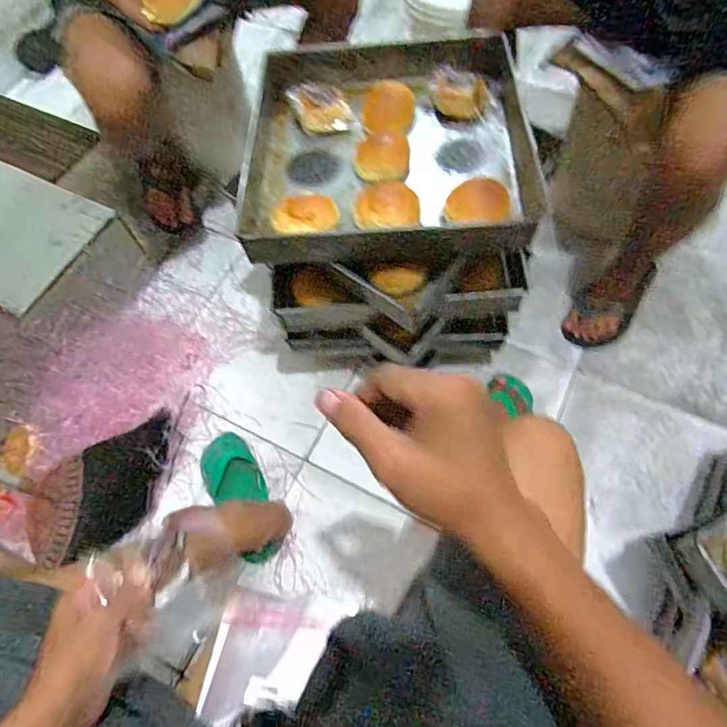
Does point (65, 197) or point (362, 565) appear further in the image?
point (65, 197)

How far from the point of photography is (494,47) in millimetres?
845

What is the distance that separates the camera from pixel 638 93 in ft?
2.815

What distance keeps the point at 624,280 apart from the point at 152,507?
105.5 centimetres

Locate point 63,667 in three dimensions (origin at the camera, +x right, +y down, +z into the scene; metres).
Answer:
(-0.243, 0.246, 0.394)

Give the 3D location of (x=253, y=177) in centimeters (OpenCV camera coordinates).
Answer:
(-18.3, -30.8, 80.7)

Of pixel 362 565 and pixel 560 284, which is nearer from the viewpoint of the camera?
pixel 362 565

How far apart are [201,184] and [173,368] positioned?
0.479 metres

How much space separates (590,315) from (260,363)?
0.720m

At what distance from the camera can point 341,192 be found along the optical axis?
0.803 meters

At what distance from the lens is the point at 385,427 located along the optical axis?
296mm

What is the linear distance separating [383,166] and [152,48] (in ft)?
2.078

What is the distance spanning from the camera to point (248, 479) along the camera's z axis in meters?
0.939

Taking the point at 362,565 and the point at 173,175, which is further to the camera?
the point at 173,175

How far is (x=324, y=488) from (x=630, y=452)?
0.588 metres

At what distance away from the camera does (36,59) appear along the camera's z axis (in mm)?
1776

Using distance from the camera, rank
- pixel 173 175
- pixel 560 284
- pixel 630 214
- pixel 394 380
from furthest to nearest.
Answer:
pixel 173 175
pixel 560 284
pixel 630 214
pixel 394 380

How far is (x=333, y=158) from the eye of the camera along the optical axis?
82.3 centimetres

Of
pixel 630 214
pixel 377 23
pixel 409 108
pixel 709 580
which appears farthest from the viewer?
pixel 377 23

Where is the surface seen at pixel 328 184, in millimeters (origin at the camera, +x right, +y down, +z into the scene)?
(-58, -297, 808)

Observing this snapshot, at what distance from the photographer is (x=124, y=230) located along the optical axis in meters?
1.128

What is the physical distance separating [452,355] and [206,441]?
534mm

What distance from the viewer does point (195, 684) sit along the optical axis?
0.476 metres
